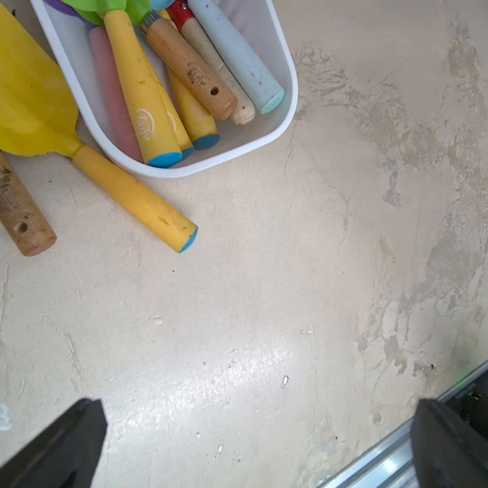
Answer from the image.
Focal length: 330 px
**Question:** Scanning the gripper left-to-right across the camera view, does it line up with the yellow handle at (132, 195) after or before crossing where it is now?
**Answer:** before

**Question:** If this photo were mirrored left to right, would the wooden handle at (3, 195) end up on the right half?
**Answer:** yes

**Question:** If this image were rotated 180 degrees, which side of the yellow handle at (132, 195) would the gripper be on, left or right?
**Answer:** left

**Question:** Which direction, right or left, in the camera's frame, would you tell someone to slide the wooden handle at (3, 195) so it sits level with the gripper side to side?
**Answer:** right

